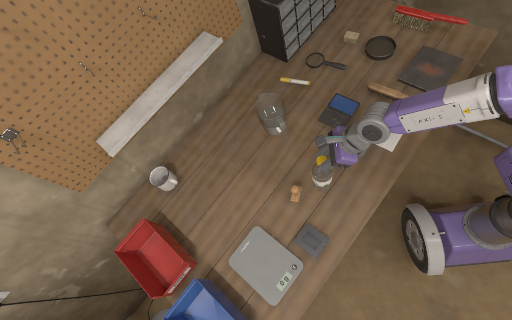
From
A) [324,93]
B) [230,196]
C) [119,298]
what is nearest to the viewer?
[230,196]

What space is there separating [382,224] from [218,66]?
1327 millimetres

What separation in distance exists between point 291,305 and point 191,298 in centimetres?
33.7

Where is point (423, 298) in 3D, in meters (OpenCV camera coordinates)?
(0.910, 0.752, 1.469)

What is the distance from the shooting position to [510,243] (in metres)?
1.171

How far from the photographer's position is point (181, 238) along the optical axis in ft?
3.438

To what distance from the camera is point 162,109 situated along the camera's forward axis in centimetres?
106.3

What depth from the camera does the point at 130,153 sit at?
1.057 metres

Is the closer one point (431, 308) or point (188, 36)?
point (188, 36)

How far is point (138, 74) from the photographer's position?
88.1 cm

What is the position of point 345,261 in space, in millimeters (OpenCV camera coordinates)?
(538, 610, 1625)

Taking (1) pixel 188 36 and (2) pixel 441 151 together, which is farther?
(2) pixel 441 151

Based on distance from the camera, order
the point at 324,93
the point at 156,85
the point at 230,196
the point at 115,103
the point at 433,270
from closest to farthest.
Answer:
1. the point at 115,103
2. the point at 156,85
3. the point at 230,196
4. the point at 324,93
5. the point at 433,270

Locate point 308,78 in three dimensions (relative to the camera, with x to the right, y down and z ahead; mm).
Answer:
(235, -365, 1212)

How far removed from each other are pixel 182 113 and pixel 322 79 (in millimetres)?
629

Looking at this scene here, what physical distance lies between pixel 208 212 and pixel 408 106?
795mm

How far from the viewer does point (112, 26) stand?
746mm

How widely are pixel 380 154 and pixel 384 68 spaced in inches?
15.82

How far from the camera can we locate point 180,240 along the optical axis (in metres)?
1.046

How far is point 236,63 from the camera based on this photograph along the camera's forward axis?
1.251 meters

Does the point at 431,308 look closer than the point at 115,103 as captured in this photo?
No

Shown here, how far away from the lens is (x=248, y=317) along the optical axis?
88.8 cm

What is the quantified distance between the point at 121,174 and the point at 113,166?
0.061m
